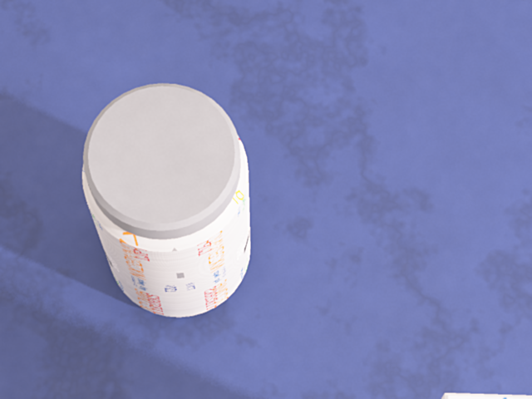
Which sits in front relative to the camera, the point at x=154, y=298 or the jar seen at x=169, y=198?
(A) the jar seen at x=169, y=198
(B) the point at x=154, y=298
A
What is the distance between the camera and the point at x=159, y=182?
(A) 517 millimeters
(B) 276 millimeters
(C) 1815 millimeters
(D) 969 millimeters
A
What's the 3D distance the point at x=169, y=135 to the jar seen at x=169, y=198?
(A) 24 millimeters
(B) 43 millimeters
A
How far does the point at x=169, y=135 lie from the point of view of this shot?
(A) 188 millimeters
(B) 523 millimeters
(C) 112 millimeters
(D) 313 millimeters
B
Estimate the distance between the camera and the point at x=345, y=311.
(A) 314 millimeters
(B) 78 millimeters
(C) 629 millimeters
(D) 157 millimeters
C
